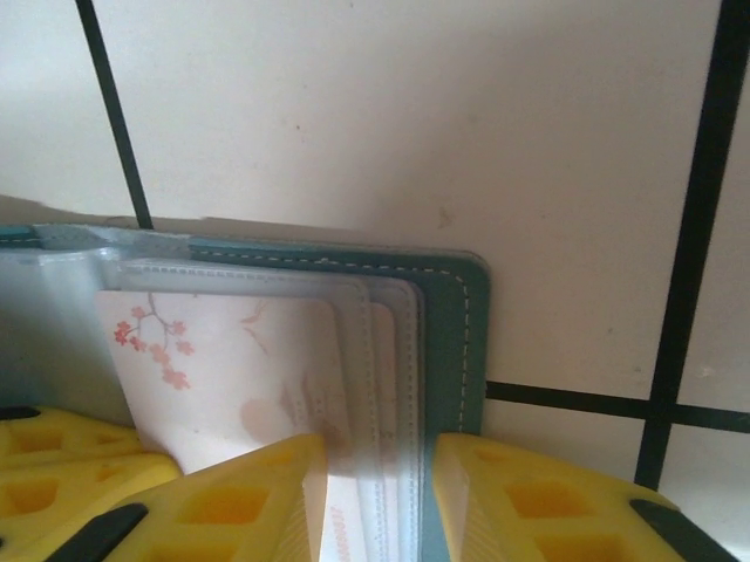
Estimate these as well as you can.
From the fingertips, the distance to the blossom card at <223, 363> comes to 1.5 in.
